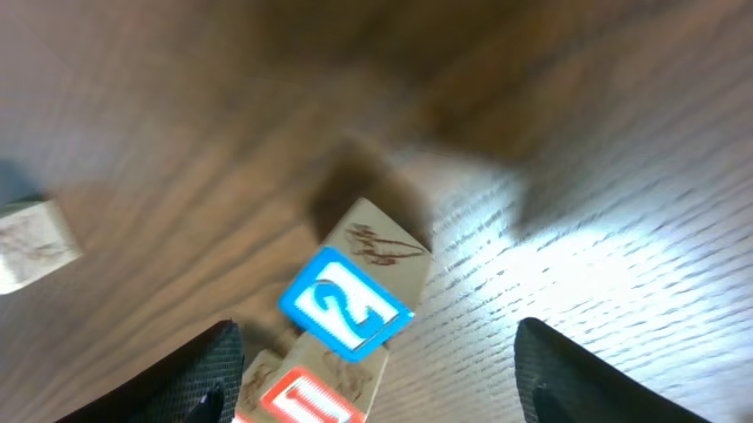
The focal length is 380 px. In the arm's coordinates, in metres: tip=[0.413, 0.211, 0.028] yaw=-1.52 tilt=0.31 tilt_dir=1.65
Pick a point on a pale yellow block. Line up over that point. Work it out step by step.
Pale yellow block: at (367, 236)
Going straight down, the gripper lands at: (382, 327)
Error right in the picture ~ -0.009 m
Error up in the picture ~ 0.018 m
Picture right, in the arm's axes = (cos(yaw), sin(yaw)) = (cos(-1.52), sin(-1.52)) = (0.051, -0.999)
Picture up, in the arm's axes = (-sin(yaw), cos(yaw)) = (0.999, 0.051)
Move = error right * picture right + error up * picture up = -0.009 * (0.051, -0.999) + 0.018 * (0.999, 0.051) = (0.018, 0.010) m
Goal = tip + move = (0.413, 0.211) + (0.018, 0.010) = (0.431, 0.221) m
Length of the move = sqrt(0.018**2 + 0.010**2) = 0.021 m
Lined up before the move (within 0.02 m)? 0.021 >= 0.02, so no
